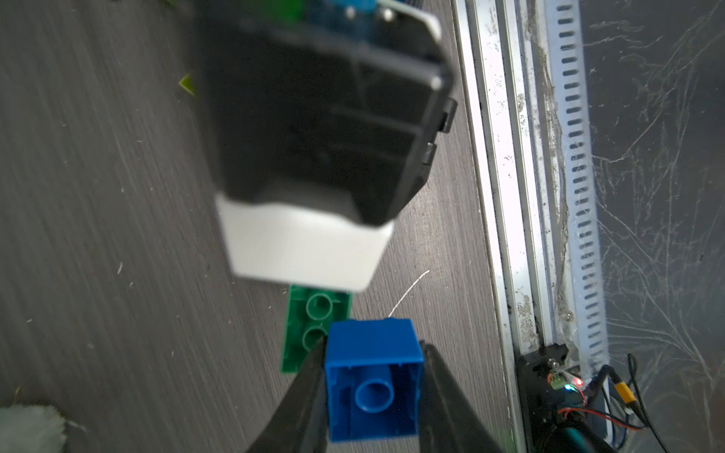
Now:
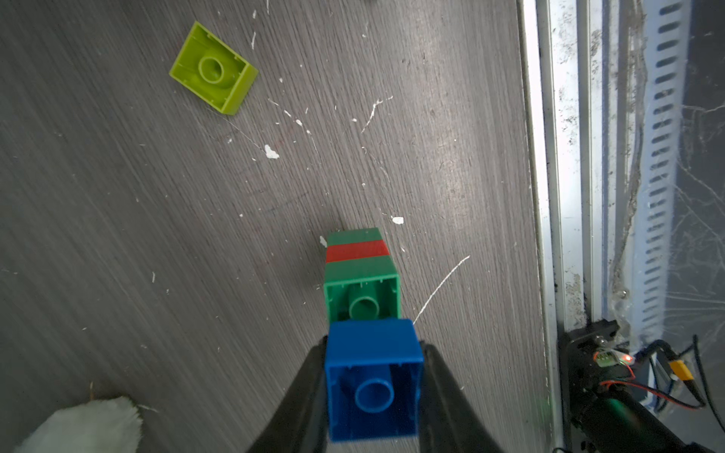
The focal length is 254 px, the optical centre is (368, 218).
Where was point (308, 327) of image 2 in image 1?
[271, 334]
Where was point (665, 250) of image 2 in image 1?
[598, 277]
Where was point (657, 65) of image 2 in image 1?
[568, 123]
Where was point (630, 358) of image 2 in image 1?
[581, 382]
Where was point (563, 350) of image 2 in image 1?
[521, 374]
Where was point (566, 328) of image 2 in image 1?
[522, 351]
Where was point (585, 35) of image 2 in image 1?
[513, 96]
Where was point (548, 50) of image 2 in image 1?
[486, 104]
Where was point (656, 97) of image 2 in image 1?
[571, 147]
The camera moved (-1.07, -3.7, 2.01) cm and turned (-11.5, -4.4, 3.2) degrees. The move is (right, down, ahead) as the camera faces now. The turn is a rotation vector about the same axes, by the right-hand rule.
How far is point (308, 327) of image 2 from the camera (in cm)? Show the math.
In image 1: (271, 334)
Lens distortion: small
Without the rotation = (271, 334) rotated by (11.5, 4.4, -3.2) degrees = (303, 279)
Disparity in y = 279 − 327 = -48 px
Pixels from centre = 279 − 218 = 61 px
Depth = (focal length × move down − pixels from centre × move ahead) ÷ disparity = (254 × (-3.7) − 61 × 2.01) ÷ (-48) = (-939.8 − 122.61) ÷ (-48) = -1062.41 ÷ (-48) = 22.1 cm
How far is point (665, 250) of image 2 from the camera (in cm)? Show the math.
In image 1: (598, 277)
Lens distortion: small
Without the rotation = (598, 277) rotated by (11.5, 4.4, -3.2) degrees = (632, 213)
Disparity in y = 213 − 250 = -37 px
Pixels from centre = 213 − 218 = -5 px
Depth = (focal length × move down − pixels from centre × move ahead) ÷ disparity = (254 × (-3.7) − (-5) × 2.01) ÷ (-37) = (-939.8 − (-10.05)) ÷ (-37) = -929.75 ÷ (-37) = 25.1 cm
